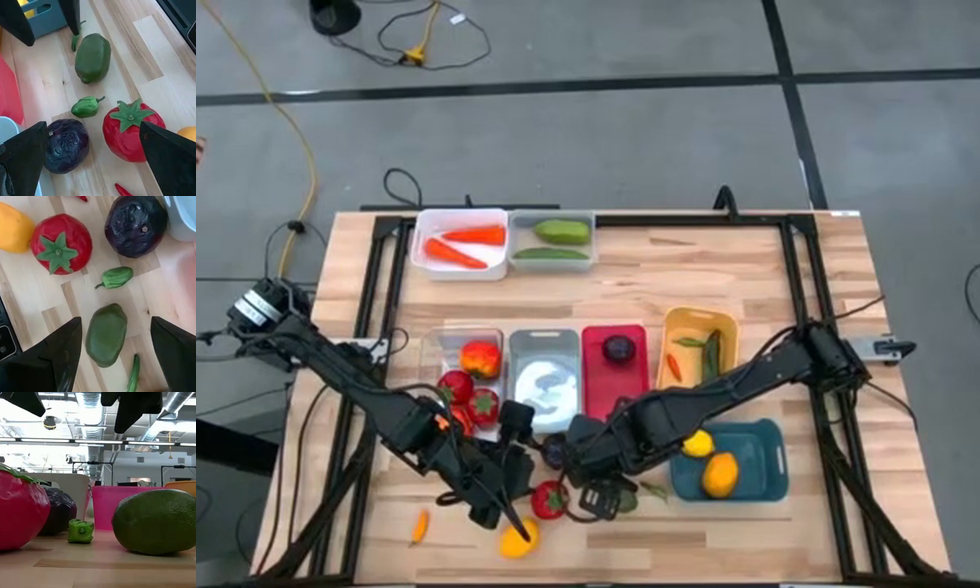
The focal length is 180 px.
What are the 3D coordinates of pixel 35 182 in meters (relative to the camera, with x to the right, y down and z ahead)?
(-0.031, 0.042, 0.083)

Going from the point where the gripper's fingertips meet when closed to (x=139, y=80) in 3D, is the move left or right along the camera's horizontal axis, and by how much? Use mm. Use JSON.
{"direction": "right", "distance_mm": 63}

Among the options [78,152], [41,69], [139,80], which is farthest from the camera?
[41,69]

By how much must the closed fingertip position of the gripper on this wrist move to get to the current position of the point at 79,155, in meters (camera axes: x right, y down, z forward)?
(-0.018, 0.043, 0.083)

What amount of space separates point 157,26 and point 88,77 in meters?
0.15

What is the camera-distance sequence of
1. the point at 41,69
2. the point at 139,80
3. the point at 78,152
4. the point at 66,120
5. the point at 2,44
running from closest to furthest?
the point at 78,152, the point at 66,120, the point at 139,80, the point at 41,69, the point at 2,44

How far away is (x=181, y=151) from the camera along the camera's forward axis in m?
0.07

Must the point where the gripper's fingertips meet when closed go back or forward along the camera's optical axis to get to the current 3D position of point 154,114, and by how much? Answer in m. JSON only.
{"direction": "forward", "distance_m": 0.082}

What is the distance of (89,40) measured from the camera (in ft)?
0.82

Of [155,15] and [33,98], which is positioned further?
[155,15]

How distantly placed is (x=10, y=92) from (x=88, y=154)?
141mm

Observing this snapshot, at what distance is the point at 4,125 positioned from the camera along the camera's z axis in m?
0.20

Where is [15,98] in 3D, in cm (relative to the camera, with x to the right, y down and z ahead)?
(-12.5, 0.0, 25.4)

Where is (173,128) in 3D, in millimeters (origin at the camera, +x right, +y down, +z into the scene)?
(96, 40, 239)

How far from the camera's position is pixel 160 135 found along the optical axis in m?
0.09

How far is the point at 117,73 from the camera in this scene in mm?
277

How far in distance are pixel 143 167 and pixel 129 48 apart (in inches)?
7.05

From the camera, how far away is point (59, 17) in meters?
0.29

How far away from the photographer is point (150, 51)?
0.28m

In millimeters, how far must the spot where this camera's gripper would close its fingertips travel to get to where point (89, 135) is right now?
140

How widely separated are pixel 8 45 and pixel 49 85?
128 mm

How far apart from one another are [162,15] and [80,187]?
0.965 ft

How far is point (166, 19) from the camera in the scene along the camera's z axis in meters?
0.30

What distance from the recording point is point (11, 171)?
5.8cm

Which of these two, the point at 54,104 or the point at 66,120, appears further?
the point at 54,104

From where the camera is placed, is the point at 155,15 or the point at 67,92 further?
the point at 155,15
